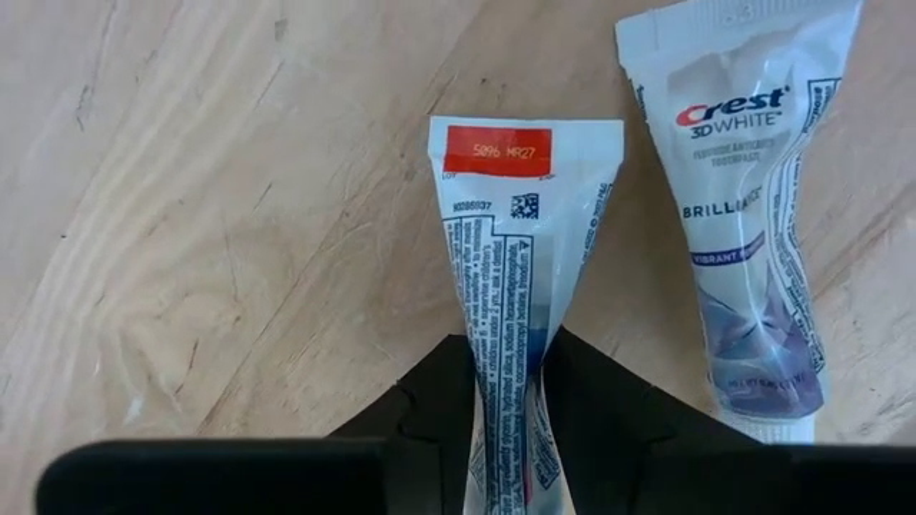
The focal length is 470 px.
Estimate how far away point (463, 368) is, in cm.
8.3
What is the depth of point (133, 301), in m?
0.103
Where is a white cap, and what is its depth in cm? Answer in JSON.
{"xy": [770, 431], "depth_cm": 9.4}
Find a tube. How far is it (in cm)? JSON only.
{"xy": [525, 172], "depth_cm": 8.8}
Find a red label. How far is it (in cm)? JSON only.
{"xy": [491, 150], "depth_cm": 8.8}
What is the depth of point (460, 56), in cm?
8.7
